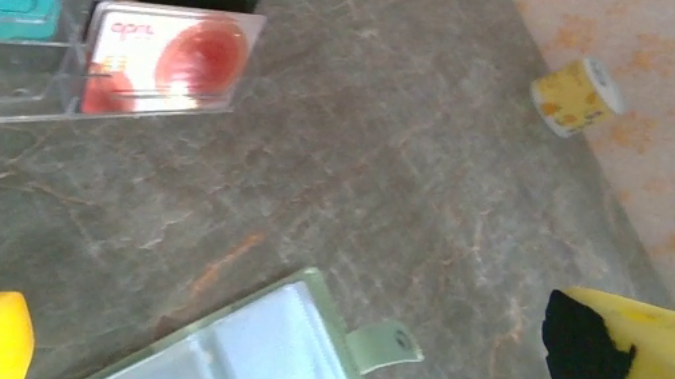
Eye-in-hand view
For a straight-on approach to the card holder at pixel [217, 375], shift the end effector 1.1 in to the left and 5.0 in down.
Depth-wise, along the approach, the card holder at pixel [217, 375] lies in front of the fingers by 3.5 in.
